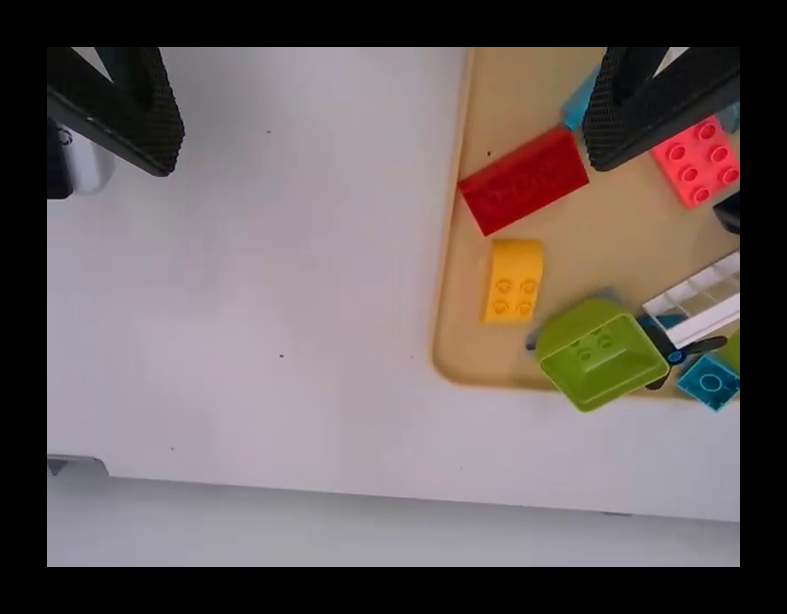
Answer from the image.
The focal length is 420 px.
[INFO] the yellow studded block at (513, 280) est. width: 1.3 in
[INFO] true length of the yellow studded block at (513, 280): 2.2 in
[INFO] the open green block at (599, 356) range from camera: 11.8 in
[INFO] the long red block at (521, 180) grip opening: 1.4 in
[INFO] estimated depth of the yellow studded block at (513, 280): 10.7 in
